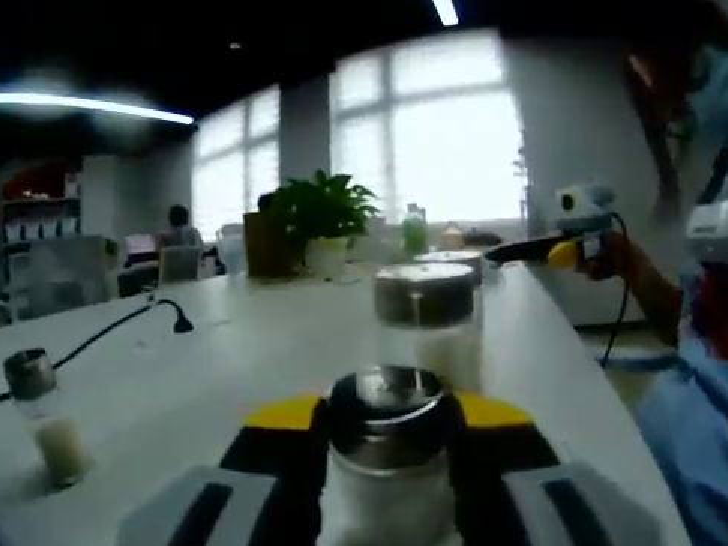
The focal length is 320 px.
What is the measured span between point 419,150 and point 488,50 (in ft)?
3.801

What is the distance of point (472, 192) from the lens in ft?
7.784

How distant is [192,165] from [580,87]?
474.7 centimetres

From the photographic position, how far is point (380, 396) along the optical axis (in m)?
0.105

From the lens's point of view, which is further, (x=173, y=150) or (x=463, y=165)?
(x=173, y=150)

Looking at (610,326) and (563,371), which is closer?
(563,371)

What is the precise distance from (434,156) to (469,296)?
2554mm

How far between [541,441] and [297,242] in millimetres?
1045

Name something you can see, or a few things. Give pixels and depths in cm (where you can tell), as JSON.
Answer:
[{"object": "white table", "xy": [201, 369], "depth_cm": 33.3}, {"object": "potted plant", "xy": [315, 212], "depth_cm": 102.8}, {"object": "small shaker", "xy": [44, 422]}, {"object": "black cable", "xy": [101, 333]}, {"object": "seasoning bottle", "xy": [386, 474], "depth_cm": 9.4}]

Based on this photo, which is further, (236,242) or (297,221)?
(236,242)

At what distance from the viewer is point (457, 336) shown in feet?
0.510

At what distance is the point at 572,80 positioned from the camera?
180.1 cm

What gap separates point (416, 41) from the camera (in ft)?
7.585

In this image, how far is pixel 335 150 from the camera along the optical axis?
112.14 inches

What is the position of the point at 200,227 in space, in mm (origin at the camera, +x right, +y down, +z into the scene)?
(-2286, -607, 3904)

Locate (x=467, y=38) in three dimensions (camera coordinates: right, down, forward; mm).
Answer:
(884, -2103, 2110)

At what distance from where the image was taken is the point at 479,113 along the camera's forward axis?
87.49 inches

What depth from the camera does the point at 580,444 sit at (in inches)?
5.86
